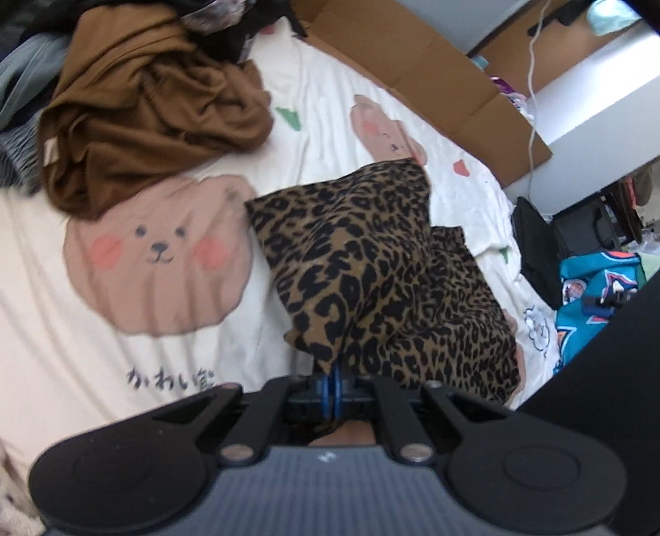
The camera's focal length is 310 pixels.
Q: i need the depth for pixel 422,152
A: About 57.7 centimeters from the camera.
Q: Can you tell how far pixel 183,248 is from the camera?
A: 27.5 centimeters, roughly.
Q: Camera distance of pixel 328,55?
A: Close to 53.6 centimeters.
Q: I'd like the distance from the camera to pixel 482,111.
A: It's roughly 62.6 centimeters from the lens.
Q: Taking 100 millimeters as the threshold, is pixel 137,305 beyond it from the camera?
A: Yes
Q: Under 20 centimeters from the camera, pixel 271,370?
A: No
